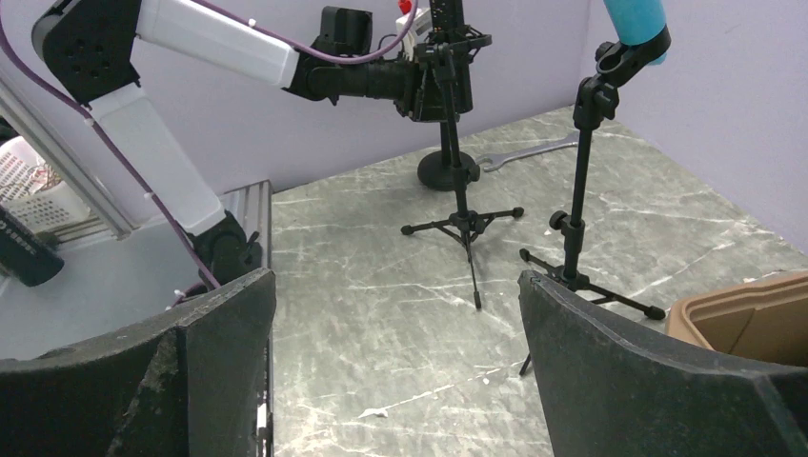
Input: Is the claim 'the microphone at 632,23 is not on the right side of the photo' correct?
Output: no
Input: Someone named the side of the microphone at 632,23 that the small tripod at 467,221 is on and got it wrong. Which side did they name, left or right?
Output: right
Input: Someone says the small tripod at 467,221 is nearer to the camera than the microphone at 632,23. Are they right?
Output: no
